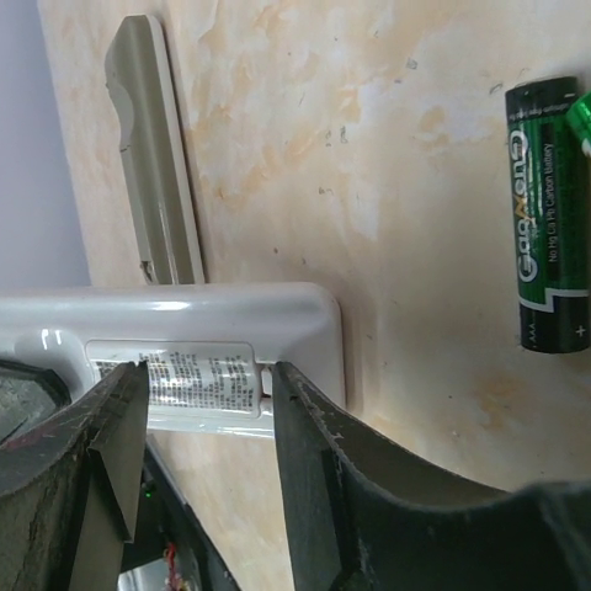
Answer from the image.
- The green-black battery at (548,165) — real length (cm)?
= 4.2
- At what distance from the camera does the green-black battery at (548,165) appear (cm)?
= 8.0
